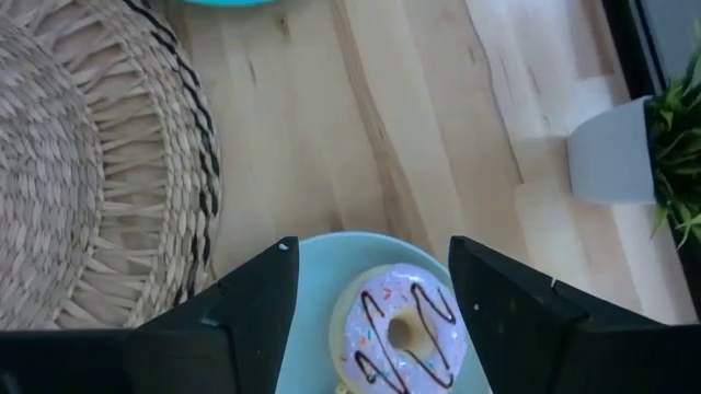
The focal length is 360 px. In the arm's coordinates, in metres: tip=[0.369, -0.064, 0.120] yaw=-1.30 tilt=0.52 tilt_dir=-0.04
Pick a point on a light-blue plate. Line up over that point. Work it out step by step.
Light-blue plate: pixel (318, 278)
Going straight down, the gripper lands at: (333, 249)
Gap right in the picture ≈ -0.009 m
Gap up in the picture ≈ -0.018 m
Picture right, in the arm's axes = (cos(yaw), sin(yaw)) = (cos(-1.30), sin(-1.30)) = (0.267, -0.964)
Picture up, in the arm's axes = (-sin(yaw), cos(yaw)) = (0.964, 0.267)
Move = gap right × picture right + gap up × picture up = -0.009 × (0.267, -0.964) + (-0.018) × (0.964, 0.267) = (-0.020, 0.004) m
Target = tip + move = (0.369, -0.064) + (-0.020, 0.004) = (0.349, -0.060) m
Distance to move = √((-0.020)² + 0.004²) = 0.02040 m
Lined up already (within 0.02 m)? 0.02040 ≥ 0.02, so no
